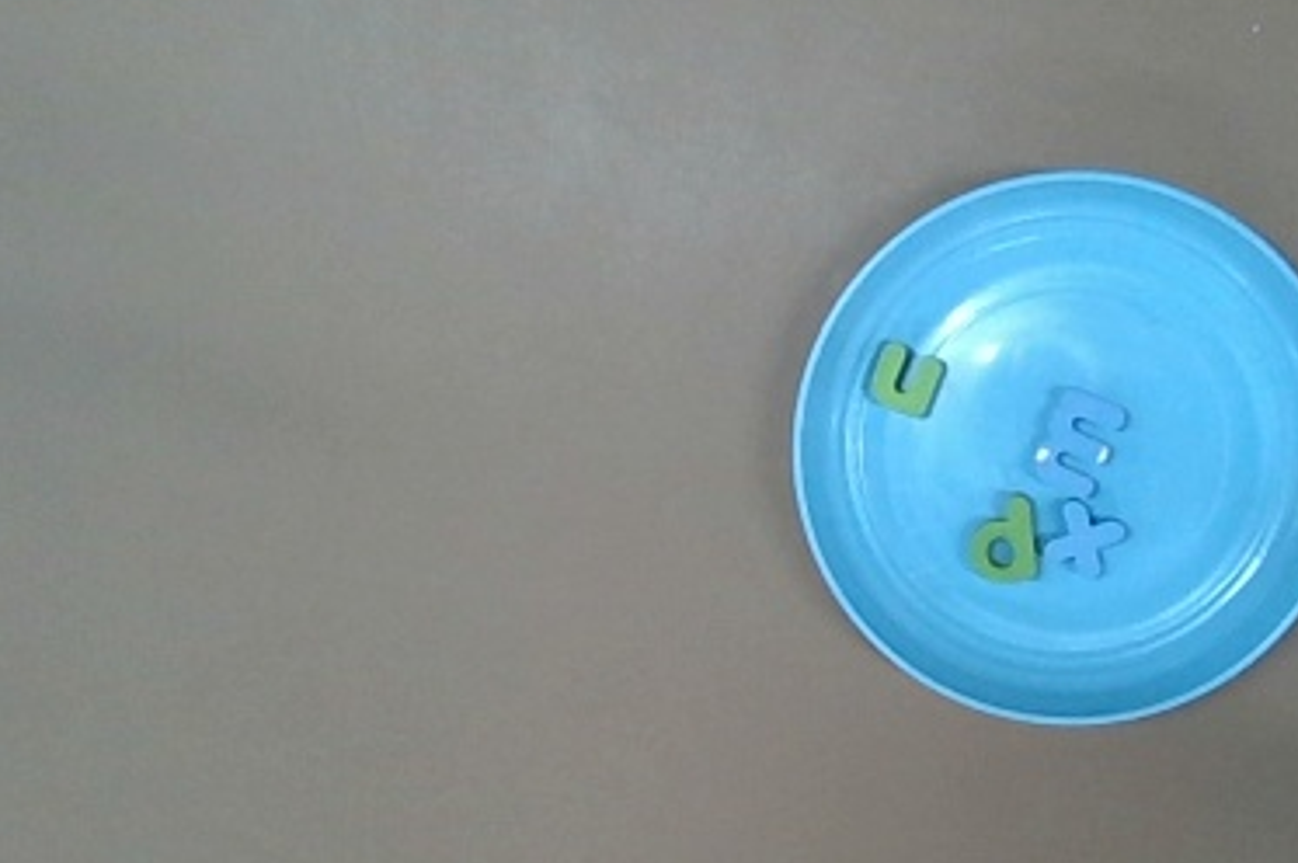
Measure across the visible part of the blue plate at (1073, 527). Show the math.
Actual size: about 19.9 cm
Opposite edges: (1075, 172), (1075, 722)
Apparent size = 722 - 172 = 550 px
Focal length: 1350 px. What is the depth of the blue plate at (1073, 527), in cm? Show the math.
Depth = focal length * actual size / apparent size = 1350 * 19.9 / 550 = 48.8 cm
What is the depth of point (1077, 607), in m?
0.51
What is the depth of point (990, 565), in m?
0.51
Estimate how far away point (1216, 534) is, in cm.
49.7
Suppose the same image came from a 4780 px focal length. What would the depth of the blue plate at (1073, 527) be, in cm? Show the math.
Depth = focal length * actual size / apparent size = 4780 * 19.9 / 550 = 172.9 cm
